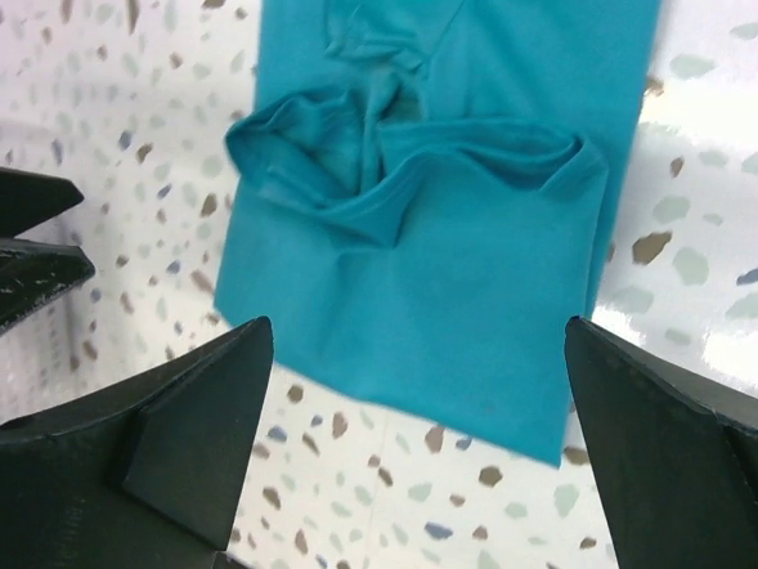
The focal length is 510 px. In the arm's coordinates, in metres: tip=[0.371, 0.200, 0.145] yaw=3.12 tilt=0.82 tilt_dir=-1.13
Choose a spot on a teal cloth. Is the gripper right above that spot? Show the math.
Teal cloth: at (430, 156)
Where the gripper would land: (517, 272)
Gap right in the image ~ -0.036 m
Gap up in the image ~ 0.055 m
Image right, in the arm's axes = (cos(yaw), sin(yaw)) = (cos(3.12), sin(3.12)) = (-1.000, 0.022)
Image up, in the arm's axes = (-sin(yaw), cos(yaw)) = (-0.022, -1.000)
Move = gap right * image right + gap up * image up = -0.036 * (-1.000, 0.022) + 0.055 * (-0.022, -1.000) = (0.035, -0.056) m
Target = tip + move = (0.371, 0.200) + (0.035, -0.056) = (0.406, 0.144) m
Distance to move = sqrt(0.035**2 + (-0.056)**2) = 0.066 m
Lined up (within 0.02 m)? 0.066 >= 0.02, so no
